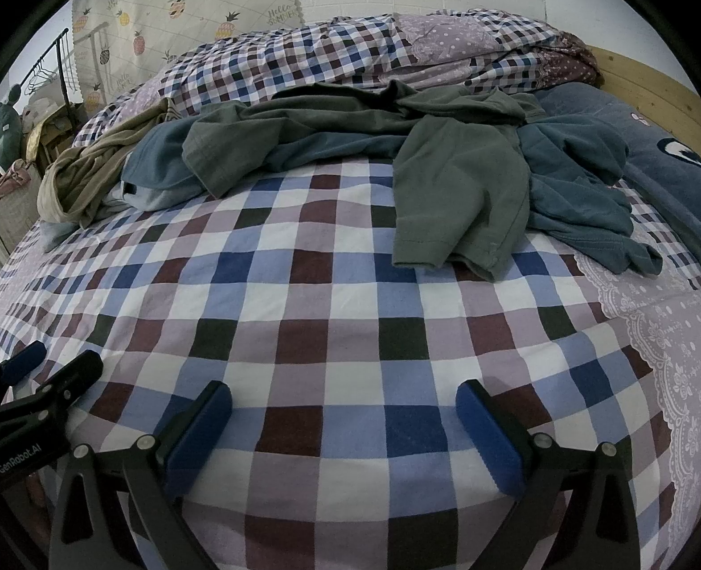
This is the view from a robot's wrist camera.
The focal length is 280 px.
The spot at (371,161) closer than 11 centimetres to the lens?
no
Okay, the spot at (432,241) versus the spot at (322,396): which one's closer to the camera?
the spot at (322,396)
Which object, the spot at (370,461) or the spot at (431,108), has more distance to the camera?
the spot at (431,108)
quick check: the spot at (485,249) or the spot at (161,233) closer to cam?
the spot at (485,249)
